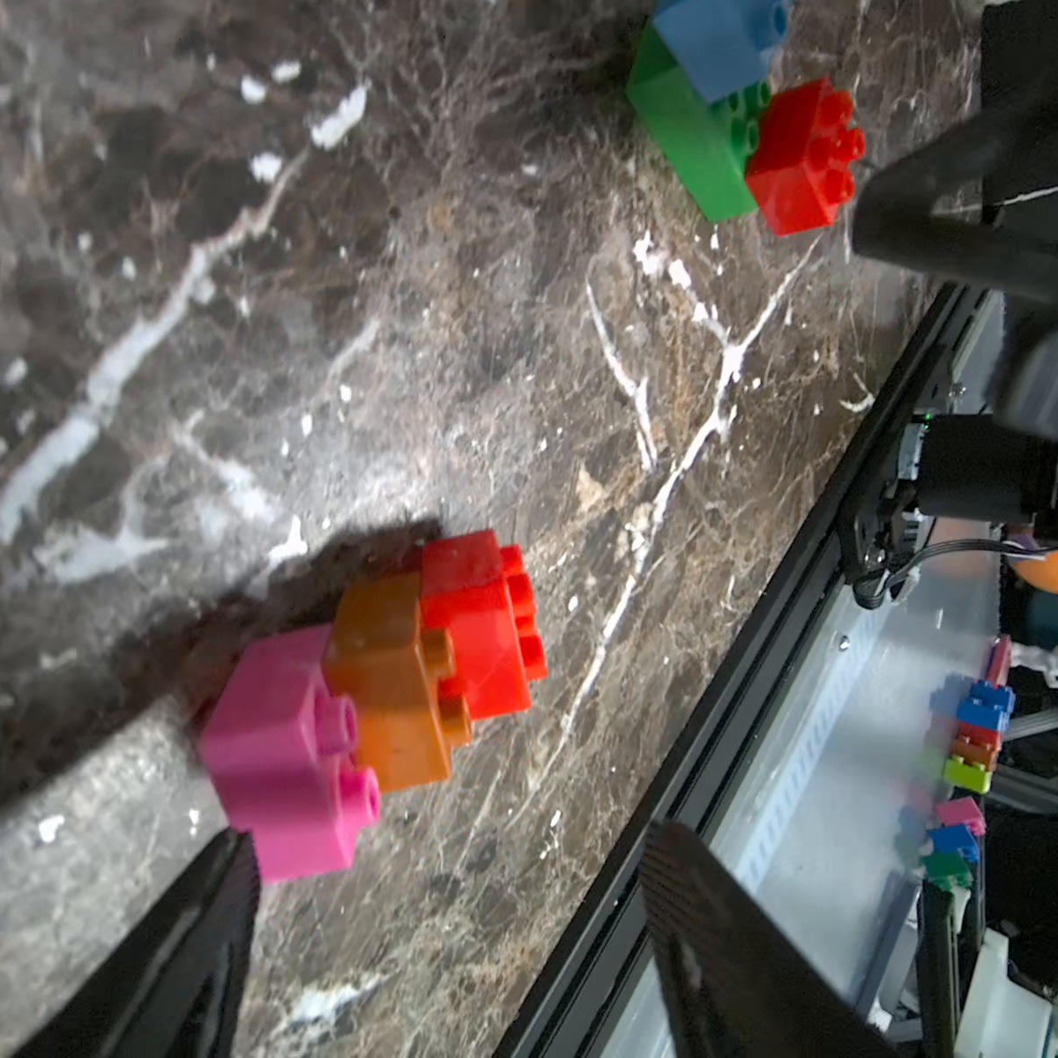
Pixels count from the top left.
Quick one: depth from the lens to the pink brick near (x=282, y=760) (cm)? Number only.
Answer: 10.3
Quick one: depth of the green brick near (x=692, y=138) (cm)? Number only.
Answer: 19.7
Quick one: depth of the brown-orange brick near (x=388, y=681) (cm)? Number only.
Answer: 11.7
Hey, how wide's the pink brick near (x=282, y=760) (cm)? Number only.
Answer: 2.6
